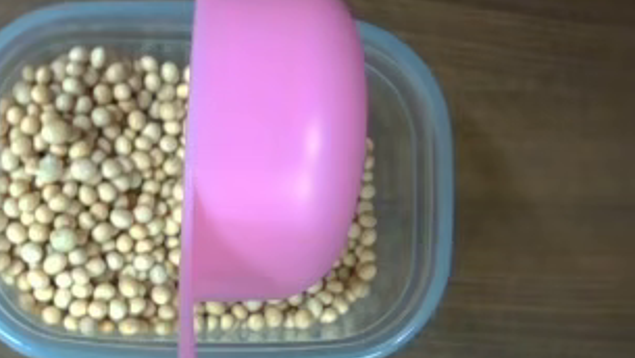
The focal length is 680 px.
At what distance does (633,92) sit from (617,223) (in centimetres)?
6.2

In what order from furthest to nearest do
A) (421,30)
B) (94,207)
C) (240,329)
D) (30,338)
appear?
(421,30), (240,329), (94,207), (30,338)

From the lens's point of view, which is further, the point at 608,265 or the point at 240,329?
the point at 608,265

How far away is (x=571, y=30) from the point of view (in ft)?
1.127

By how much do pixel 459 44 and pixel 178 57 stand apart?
147mm

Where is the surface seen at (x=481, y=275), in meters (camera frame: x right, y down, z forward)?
(0.071, 0.044, 0.313)

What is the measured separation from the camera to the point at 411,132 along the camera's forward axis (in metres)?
0.242

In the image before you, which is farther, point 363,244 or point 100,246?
point 363,244

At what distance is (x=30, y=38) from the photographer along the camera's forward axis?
0.204 metres

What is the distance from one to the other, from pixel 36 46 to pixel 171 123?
51 mm

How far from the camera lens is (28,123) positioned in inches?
8.04

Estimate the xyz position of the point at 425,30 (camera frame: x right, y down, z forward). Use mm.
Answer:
(46, -65, 323)

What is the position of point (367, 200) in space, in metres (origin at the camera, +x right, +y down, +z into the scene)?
(0.018, 0.009, 0.265)

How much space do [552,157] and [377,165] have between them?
10.6 cm

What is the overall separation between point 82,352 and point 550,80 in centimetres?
24.6

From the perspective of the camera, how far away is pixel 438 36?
32.5cm

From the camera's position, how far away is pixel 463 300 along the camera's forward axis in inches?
12.16

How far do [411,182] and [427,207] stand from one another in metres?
0.013

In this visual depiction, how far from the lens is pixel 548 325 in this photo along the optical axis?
1.045 ft

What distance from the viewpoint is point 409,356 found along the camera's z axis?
0.978 feet

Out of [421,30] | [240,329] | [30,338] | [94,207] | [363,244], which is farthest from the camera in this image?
[421,30]

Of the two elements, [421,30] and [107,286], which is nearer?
[107,286]

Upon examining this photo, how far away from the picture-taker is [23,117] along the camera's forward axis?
0.675 ft
